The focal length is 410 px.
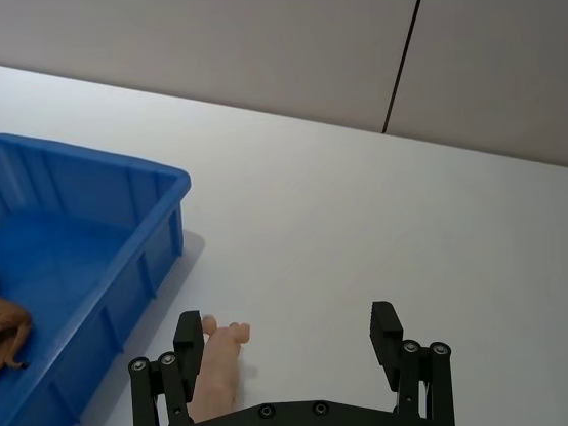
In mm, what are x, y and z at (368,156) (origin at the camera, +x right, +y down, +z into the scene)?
(99, -66, 477)

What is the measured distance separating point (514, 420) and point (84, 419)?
26.2cm

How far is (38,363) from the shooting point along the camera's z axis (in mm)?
184

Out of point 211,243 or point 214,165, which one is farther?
point 214,165

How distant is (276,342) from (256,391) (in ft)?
0.124

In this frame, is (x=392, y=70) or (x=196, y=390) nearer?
(x=196, y=390)

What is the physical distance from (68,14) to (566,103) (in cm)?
62.1

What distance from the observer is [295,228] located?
0.376 meters

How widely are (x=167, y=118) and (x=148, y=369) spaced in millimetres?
416

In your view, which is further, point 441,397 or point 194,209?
point 194,209

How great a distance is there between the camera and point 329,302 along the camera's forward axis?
1.028 ft

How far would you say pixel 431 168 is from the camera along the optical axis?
0.465 metres

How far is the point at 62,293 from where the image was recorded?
0.294 metres

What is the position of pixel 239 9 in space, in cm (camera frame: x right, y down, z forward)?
(-5.3, -24.1, 47.6)

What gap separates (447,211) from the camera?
0.410m

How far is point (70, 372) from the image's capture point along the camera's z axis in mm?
208

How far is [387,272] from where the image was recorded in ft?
1.120

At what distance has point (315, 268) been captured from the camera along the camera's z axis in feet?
1.115

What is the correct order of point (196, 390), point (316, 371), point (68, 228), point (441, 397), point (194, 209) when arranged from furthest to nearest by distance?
point (194, 209)
point (68, 228)
point (316, 371)
point (196, 390)
point (441, 397)

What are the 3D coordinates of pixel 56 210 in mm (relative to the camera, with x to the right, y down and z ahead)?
(-202, -2, 353)

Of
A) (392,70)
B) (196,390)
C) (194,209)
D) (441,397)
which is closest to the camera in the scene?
(441,397)

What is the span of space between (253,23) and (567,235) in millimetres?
408

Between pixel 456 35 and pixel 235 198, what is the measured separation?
0.300 metres
